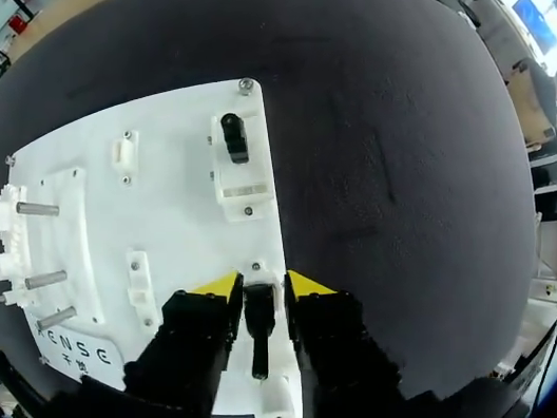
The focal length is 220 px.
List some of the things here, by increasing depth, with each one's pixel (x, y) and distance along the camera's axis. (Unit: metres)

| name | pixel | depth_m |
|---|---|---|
| white plastic holder | [246, 192] | 0.111 |
| white plastic holder | [140, 291] | 0.115 |

